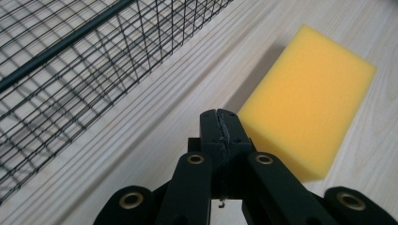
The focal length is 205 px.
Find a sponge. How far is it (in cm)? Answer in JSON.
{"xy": [304, 98], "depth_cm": 14.7}
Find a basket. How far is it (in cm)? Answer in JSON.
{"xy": [70, 70], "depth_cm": 16.7}
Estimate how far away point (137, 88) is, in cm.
16.8
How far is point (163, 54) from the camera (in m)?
0.18
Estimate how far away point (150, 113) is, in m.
0.16
